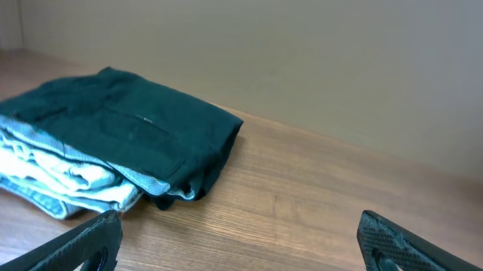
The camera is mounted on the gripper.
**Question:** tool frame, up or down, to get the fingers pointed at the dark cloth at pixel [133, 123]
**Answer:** down

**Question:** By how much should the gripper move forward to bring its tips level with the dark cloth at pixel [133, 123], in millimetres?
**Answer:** approximately 228 mm

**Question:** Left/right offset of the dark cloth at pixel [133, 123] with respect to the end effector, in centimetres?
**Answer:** left 14.4 cm

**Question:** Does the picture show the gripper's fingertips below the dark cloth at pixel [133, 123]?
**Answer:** yes

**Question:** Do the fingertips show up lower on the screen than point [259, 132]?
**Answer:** yes

